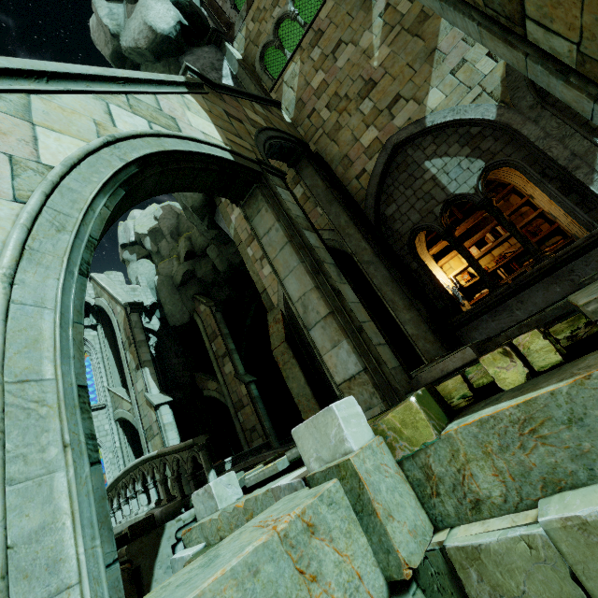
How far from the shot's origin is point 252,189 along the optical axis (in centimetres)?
541

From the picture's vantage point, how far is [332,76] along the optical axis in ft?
30.7

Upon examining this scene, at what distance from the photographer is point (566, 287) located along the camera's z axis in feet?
18.3

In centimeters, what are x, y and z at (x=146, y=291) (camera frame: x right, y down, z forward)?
(-1264, -66, 2473)

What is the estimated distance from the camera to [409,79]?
777 cm

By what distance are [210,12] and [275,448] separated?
19.5m

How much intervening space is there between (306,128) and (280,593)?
1113cm

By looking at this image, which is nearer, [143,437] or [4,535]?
[4,535]

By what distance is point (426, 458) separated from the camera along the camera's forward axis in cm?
242

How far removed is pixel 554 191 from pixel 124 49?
51.0ft

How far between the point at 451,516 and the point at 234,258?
18751mm

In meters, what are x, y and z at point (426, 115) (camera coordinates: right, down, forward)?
(3.16, -4.55, 7.41)

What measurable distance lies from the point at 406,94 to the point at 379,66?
4.46ft

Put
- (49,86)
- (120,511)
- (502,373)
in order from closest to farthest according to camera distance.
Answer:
(502,373), (49,86), (120,511)

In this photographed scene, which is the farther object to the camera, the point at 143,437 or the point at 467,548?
the point at 143,437

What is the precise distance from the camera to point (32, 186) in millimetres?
2209

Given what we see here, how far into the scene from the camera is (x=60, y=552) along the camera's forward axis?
123 cm

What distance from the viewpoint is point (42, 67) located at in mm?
2971

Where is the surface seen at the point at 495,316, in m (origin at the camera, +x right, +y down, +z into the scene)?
(4.14, 0.36, 6.30)

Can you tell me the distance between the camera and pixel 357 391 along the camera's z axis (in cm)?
396

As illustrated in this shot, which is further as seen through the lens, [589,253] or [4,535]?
[589,253]

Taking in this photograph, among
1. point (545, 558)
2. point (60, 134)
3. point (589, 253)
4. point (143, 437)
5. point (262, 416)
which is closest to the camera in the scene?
point (545, 558)

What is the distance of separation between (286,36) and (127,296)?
16668mm
